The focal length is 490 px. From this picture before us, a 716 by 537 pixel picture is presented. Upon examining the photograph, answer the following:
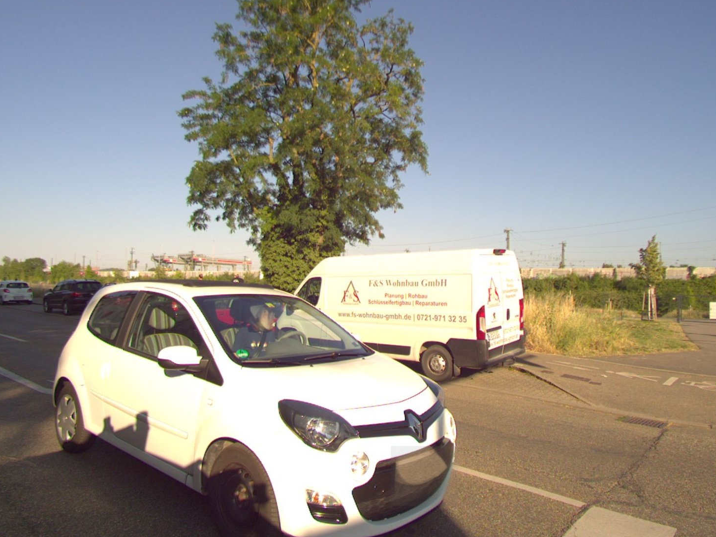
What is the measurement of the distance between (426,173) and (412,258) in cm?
1302

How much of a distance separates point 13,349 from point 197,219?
12.3 meters

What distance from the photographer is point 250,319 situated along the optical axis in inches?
169

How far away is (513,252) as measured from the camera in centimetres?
1015

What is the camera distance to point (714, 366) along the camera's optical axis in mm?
11370

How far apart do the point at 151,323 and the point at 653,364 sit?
11.3 metres

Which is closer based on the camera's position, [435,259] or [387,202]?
[435,259]

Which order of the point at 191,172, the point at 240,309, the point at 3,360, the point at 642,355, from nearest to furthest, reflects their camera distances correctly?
the point at 240,309 → the point at 3,360 → the point at 642,355 → the point at 191,172

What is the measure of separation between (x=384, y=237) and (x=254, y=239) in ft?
21.1

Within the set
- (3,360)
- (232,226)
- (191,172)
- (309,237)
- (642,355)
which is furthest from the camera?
(232,226)

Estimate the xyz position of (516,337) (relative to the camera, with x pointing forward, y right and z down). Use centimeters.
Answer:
(992, 317, 134)

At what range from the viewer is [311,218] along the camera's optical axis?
19.7 metres

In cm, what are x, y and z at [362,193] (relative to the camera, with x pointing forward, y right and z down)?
(2106, 18, -316)

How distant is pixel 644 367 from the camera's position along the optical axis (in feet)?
36.5

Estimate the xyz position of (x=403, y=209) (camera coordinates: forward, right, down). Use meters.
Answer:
(22.19, 2.03, -2.60)

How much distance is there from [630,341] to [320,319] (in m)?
15.1

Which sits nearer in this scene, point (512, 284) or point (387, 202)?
point (512, 284)

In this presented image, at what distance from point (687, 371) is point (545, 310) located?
3.95 m

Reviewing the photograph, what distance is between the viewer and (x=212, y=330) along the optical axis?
16.2 feet

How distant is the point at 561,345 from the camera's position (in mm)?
12850

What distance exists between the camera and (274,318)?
14.0ft

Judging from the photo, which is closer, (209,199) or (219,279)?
(219,279)

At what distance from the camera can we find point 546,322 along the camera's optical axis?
14.4 m
